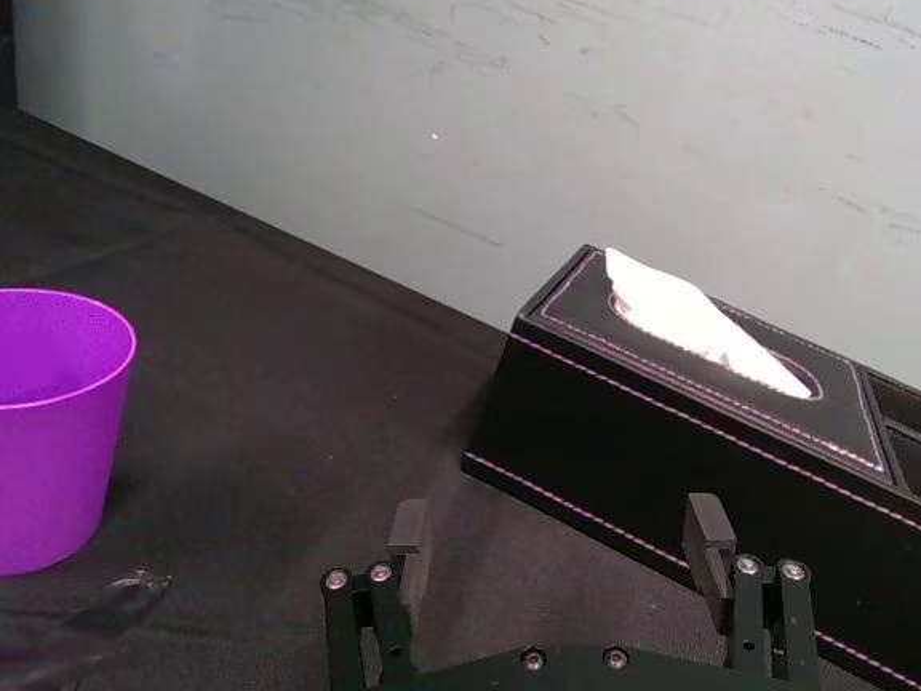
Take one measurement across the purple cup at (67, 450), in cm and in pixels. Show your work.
Physical span ≈ 9.1 cm
Edges: (67, 293), (67, 554)
Apparent span = 554 - 293 = 261 px
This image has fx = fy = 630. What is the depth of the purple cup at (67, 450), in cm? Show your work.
Distance = focal length * physical span / apparent span = 630 * 9.1 / 261 = 22.0 cm
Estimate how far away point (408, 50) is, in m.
0.666
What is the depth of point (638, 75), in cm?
59.9
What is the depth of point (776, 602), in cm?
14.6
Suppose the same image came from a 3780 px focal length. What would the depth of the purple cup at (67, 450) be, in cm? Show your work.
Distance = focal length * physical span / apparent span = 3780 * 9.1 / 261 = 131.8 cm
